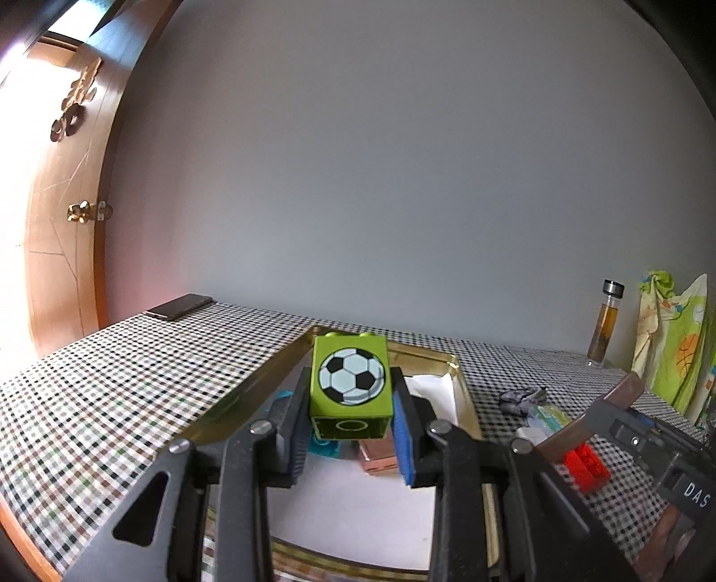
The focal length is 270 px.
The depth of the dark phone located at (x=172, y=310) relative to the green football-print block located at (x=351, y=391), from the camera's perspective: farther.
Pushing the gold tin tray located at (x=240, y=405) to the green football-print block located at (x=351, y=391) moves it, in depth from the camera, closer
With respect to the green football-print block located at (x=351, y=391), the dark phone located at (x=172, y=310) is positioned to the left in the frame.
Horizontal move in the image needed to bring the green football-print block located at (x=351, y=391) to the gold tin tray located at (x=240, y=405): left.
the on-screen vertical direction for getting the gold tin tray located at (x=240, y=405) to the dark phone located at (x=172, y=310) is up
